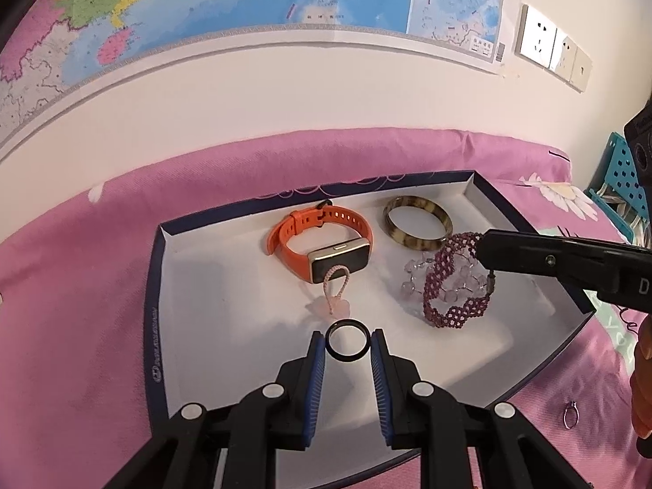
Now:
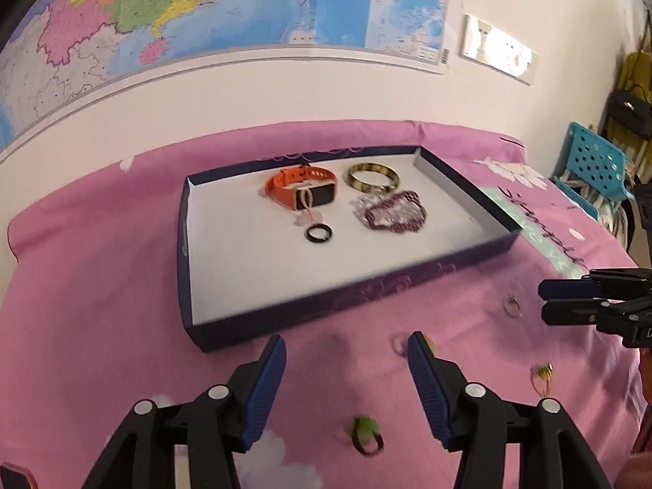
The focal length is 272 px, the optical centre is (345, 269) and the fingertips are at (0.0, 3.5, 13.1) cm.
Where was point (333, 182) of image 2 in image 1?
[367, 242]
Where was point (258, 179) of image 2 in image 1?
[259, 224]
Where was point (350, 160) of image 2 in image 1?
[386, 192]
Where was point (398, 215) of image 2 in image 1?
[455, 293]
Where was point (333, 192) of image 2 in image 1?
[367, 255]
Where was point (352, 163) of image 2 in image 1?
[388, 197]
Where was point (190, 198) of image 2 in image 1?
[166, 257]
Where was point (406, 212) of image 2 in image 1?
[464, 286]
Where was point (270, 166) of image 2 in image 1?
[276, 205]
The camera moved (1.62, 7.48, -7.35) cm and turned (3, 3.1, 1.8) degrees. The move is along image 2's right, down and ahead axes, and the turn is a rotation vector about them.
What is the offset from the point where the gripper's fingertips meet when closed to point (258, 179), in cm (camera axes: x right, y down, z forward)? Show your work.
Match in image 1: (259, 224)
Lens distortion: too large to triangulate
Estimated depth ~ 26.9 cm
Right of the camera ~ -9.4 cm
Down from the camera ~ -9.7 cm
From the fingertips = (right, down, depth) - fingertips = (-9.4, -9.7, 26.9) - (0.0, 3.5, 13.1) = (-9.4, -13.2, 13.8) cm
If I closed now, would that point be between the fingertips? no
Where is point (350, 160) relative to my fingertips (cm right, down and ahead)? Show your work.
Match in image 1: (386, 192)
Lens distortion: too large to triangulate
Estimated depth ~ 30.6 cm
Right of the camera ~ 0.5 cm
Down from the camera ~ -13.0 cm
From the fingertips = (right, down, depth) - fingertips = (0.5, -13.0, 30.6) - (0.0, 3.5, 13.1) = (0.5, -16.5, 17.5) cm
If I closed now, would that point be between the fingertips? no
